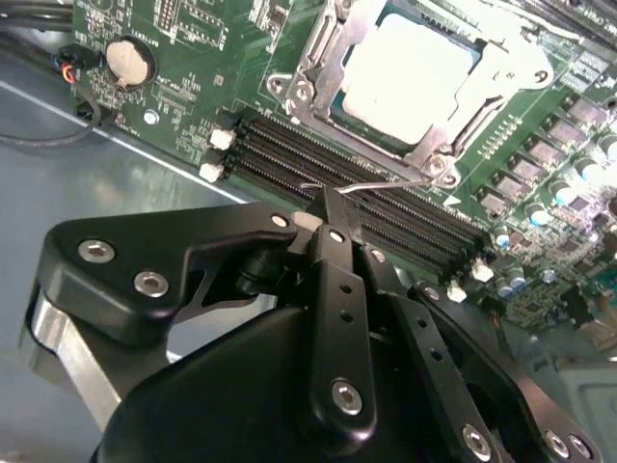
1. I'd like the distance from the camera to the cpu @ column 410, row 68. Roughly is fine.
6 in from the camera.
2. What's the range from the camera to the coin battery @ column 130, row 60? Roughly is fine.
I'd estimate 7 in.
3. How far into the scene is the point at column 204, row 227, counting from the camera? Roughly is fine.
4 in or so.
